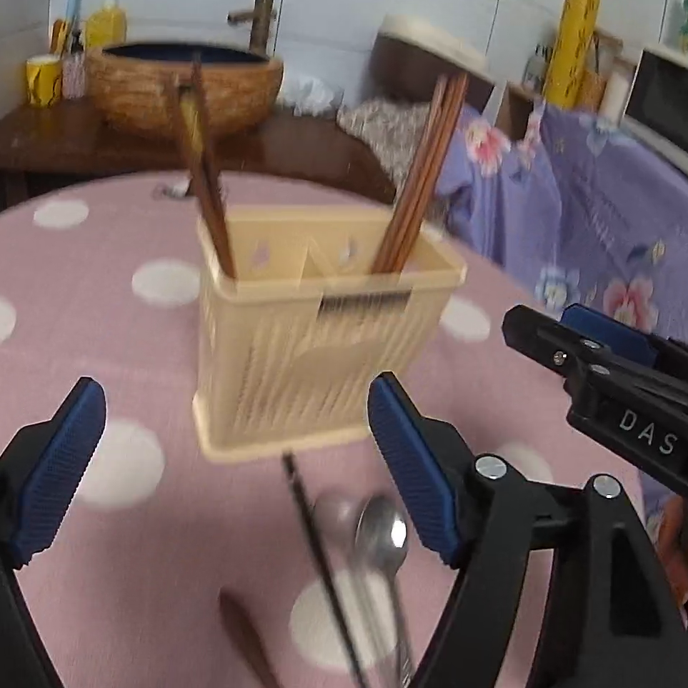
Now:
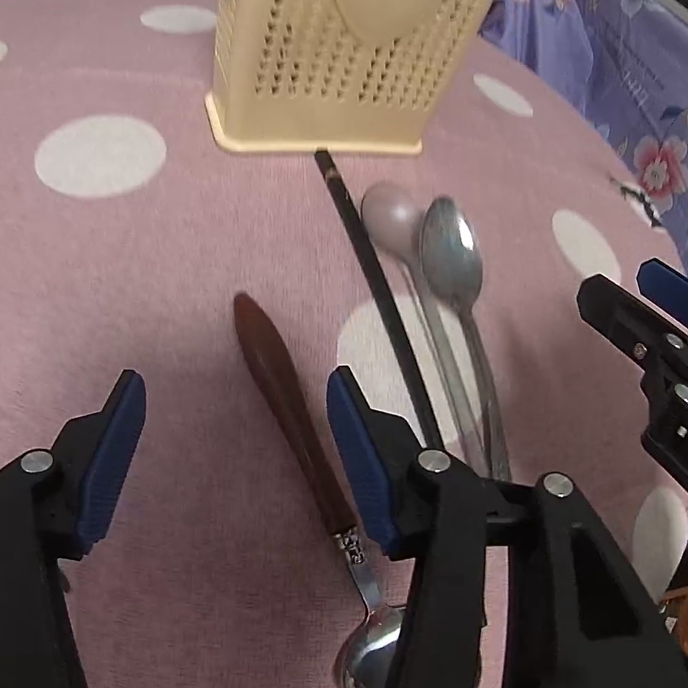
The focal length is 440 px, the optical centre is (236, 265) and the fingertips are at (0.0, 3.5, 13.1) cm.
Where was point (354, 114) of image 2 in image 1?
[314, 420]
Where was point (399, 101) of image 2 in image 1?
[352, 404]
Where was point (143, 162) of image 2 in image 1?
[144, 474]
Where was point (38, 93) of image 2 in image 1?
[50, 385]
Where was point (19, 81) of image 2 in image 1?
[31, 366]
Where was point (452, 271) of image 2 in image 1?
[383, 555]
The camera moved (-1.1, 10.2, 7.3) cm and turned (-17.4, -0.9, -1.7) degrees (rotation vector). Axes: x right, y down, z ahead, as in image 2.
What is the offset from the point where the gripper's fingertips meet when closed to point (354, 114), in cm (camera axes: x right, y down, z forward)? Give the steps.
Match in image 1: (314, 420)
Lens distortion: too large to triangulate
Estimated depth ≈ 22.2 cm
Right of the camera ≈ 6.4 cm
Down from the camera ≈ -8.2 cm
From the fingertips = (right, down, depth) − fingertips = (6.4, -8.2, 22.2) − (0.0, 3.5, 13.1) = (6.4, -11.7, 9.1) cm
Would the fingertips close on that exact spot? no
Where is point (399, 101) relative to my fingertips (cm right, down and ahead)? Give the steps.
Match in image 1: (352, 404)
Lens distortion: too large to triangulate
Estimated depth ≈ 21.8 cm
Right of the camera ≈ 8.9 cm
Down from the camera ≈ -9.1 cm
From the fingertips = (right, down, depth) − fingertips = (8.9, -9.1, 21.8) − (0.0, 3.5, 13.1) = (8.9, -12.6, 8.7) cm
Would the fingertips close on that exact spot? no
